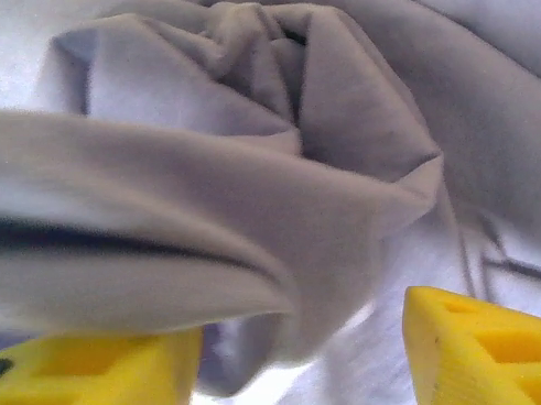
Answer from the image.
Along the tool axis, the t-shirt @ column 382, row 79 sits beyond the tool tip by 9 cm.
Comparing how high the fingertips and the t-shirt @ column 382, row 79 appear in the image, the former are lower.
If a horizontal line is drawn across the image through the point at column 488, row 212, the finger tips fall below it.
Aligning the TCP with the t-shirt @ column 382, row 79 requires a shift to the right.
